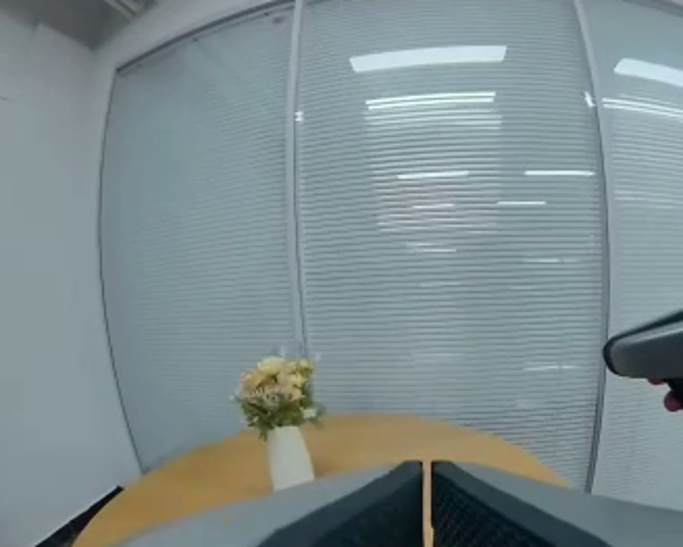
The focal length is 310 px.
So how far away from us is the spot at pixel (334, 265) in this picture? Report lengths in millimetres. 1115 mm
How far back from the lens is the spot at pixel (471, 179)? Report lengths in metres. 0.974 m
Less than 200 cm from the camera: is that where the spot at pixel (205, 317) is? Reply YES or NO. YES
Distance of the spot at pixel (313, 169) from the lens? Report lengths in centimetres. 113.9 cm
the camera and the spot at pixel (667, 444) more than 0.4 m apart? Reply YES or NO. YES
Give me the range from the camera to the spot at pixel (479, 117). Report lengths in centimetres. 96.5 cm
